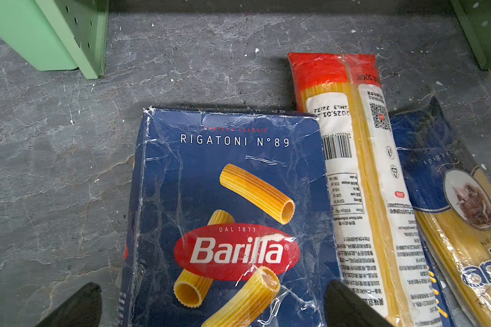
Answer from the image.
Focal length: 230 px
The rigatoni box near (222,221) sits 0.073 m from the gripper's fingertips.
